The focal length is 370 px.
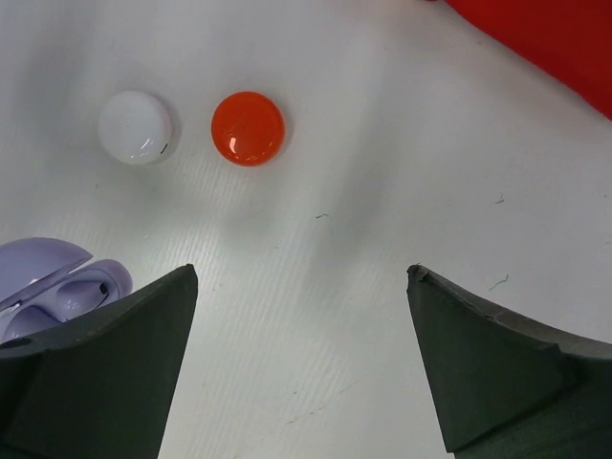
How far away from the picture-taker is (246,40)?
0.256m

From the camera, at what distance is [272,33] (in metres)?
0.254

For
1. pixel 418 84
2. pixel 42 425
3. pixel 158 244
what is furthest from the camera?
pixel 158 244

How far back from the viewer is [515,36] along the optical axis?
0.709 feet

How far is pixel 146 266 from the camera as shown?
0.277 m

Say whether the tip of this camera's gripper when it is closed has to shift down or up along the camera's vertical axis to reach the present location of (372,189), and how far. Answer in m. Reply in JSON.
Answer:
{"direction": "up", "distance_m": 0.046}

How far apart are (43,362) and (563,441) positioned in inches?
3.56

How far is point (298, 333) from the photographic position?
27.8 centimetres

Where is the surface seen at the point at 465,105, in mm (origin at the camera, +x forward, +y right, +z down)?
(254, 109, -86)

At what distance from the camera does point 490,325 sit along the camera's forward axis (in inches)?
3.40

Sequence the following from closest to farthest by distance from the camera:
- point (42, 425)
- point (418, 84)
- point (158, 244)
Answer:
point (42, 425) < point (418, 84) < point (158, 244)

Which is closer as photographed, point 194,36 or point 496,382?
point 496,382

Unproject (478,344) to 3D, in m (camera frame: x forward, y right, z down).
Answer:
(0.090, 0.042, 0.028)

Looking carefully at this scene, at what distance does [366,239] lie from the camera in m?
0.268

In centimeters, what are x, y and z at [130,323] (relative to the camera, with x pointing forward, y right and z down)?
(9.2, -4.4, 2.3)

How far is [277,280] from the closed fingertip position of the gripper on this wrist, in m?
0.128

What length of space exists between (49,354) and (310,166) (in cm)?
21.5

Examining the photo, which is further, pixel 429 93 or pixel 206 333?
pixel 206 333

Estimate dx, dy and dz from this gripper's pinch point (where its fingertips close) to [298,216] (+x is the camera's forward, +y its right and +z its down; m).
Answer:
(0.119, -0.003, -0.027)

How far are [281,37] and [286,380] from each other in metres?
0.248

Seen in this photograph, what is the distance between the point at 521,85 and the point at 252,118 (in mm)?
183

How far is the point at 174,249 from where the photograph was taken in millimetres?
275

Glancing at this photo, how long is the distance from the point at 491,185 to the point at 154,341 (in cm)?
24.0

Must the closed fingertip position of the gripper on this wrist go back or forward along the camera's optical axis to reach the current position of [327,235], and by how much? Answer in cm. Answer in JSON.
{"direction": "forward", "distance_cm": 11.9}

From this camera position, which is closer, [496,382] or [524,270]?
[496,382]

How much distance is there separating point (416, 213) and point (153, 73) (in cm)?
21.0

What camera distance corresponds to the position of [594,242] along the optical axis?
0.261m
